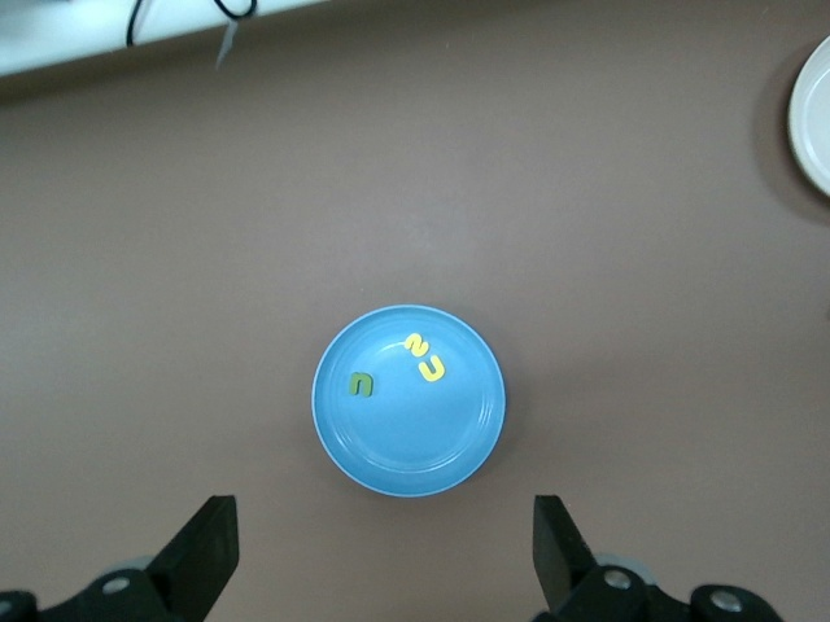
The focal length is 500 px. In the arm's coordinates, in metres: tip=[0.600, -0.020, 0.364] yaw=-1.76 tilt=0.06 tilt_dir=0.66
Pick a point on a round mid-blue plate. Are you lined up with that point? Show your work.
Round mid-blue plate: at (407, 394)
Spot straight below the gripper: (425, 359)
Offset right in the picture ≈ -0.019 m
Offset up in the picture ≈ -0.037 m
Picture right, in the arm's axes = (cos(yaw), sin(yaw)) = (cos(-1.76), sin(-1.76)) = (-0.188, -0.982)
Picture up, in the arm's axes = (-sin(yaw), cos(yaw)) = (0.982, -0.188)
Move = offset right × picture right + offset up × picture up = -0.019 × (-0.188, -0.982) + (-0.037) × (0.982, -0.188) = (-0.033, 0.026) m
Goal = tip + move = (0.600, -0.020) + (-0.033, 0.026) = (0.567, 0.006) m
Distance to move = √((-0.033)² + 0.026²) = 0.042 m
Lined up (within 0.02 m)? 0.042 ≥ 0.02, so no
